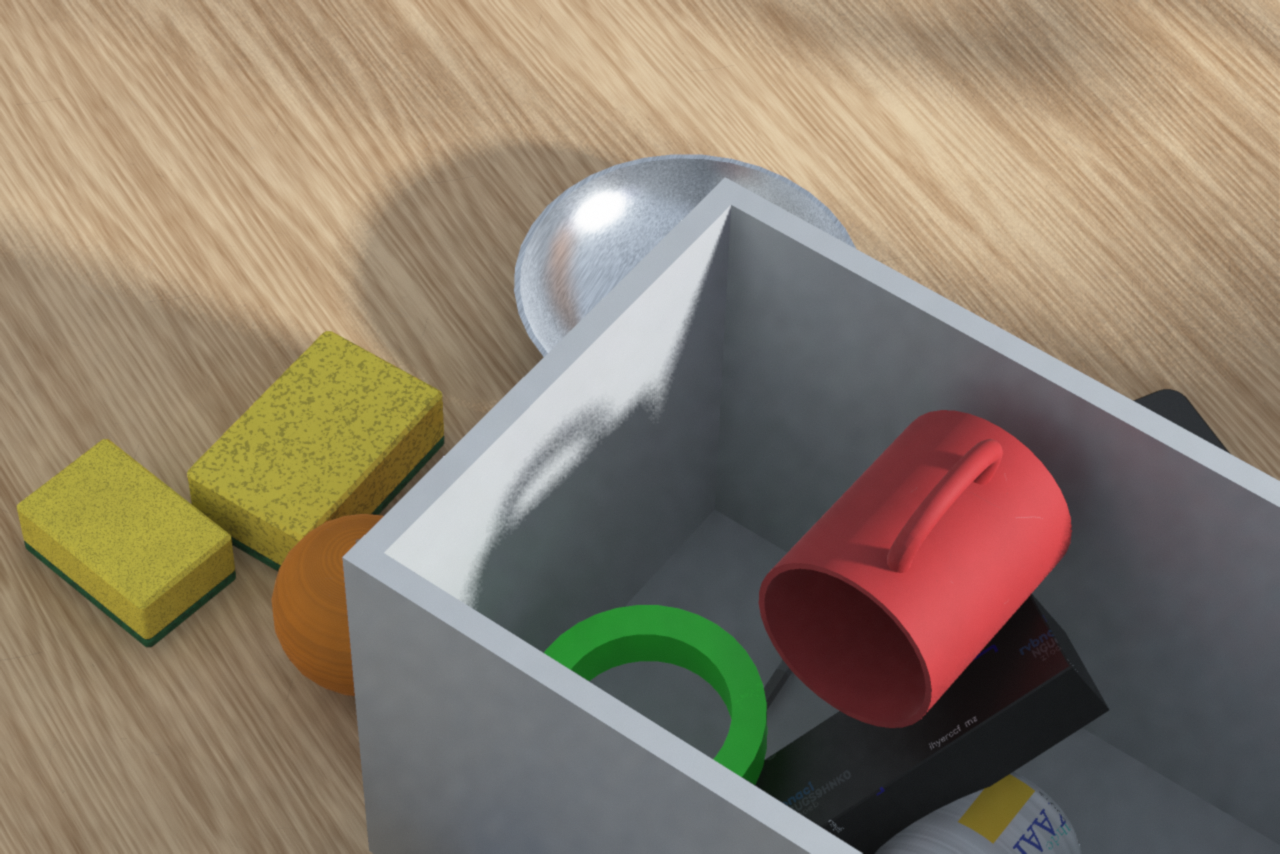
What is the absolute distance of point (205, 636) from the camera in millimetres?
1561

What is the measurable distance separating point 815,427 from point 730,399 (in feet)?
0.161

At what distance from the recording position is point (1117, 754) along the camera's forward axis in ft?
4.998

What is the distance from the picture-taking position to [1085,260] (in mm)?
1718

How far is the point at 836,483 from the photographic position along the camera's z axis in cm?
152.9

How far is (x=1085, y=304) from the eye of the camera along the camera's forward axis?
1.699m

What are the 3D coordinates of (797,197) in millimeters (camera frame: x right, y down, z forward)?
(80, -117, 1695)

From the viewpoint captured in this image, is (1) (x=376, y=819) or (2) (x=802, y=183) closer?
(1) (x=376, y=819)

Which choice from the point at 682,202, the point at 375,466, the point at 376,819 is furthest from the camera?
the point at 682,202

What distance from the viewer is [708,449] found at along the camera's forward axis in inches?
61.50

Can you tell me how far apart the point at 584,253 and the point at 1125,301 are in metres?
0.278

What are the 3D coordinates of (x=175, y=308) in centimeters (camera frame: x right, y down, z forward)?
(-23.6, -6.0, 168.8)

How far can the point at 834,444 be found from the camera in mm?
1509

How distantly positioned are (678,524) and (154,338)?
295 millimetres

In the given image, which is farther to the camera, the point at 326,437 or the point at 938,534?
the point at 326,437

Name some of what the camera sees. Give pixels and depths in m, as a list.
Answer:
- mug [920,559]: 1.334 m

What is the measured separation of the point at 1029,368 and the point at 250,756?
15.98 inches

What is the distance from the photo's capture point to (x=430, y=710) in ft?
4.452
